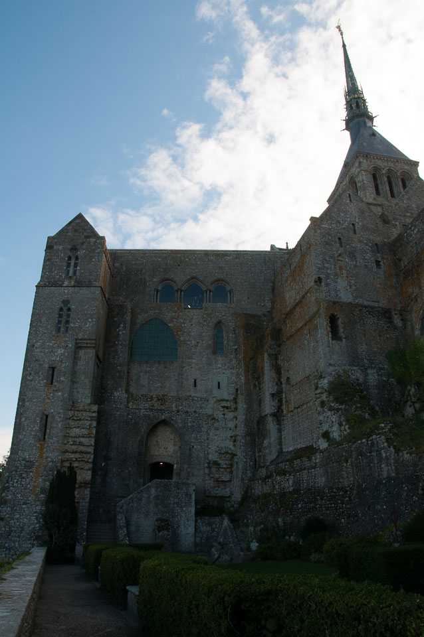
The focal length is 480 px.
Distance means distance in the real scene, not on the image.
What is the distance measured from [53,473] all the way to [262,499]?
9.52 meters

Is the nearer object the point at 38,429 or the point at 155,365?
the point at 38,429

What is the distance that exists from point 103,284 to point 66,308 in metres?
2.72

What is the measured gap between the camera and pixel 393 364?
20.8 metres

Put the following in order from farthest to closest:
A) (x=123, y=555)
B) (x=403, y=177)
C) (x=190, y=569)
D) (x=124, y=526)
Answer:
(x=403, y=177) > (x=124, y=526) > (x=123, y=555) > (x=190, y=569)

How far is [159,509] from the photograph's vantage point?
69.8 ft

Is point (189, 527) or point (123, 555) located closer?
point (123, 555)

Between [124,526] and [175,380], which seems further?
[175,380]

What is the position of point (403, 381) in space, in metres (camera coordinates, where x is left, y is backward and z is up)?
(-8.16, -20.48, -2.70)

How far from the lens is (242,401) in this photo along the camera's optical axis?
87.5 feet

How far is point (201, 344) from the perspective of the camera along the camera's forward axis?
93.0 feet

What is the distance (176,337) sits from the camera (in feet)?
93.6

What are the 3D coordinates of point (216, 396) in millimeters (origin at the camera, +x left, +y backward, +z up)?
(-280, -27031, -4385)

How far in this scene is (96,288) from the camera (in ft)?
86.0

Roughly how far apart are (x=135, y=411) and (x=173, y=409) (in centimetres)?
202

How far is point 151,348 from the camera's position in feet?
92.7

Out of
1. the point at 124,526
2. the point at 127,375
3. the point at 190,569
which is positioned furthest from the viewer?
the point at 127,375

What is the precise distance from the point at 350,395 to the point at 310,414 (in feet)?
7.74

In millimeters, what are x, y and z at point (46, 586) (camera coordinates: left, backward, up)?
(4581, -13352, -7438)

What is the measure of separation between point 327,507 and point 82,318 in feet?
50.1

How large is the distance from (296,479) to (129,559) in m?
10.2

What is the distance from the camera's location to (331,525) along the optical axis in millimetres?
16531

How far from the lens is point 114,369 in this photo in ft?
88.5
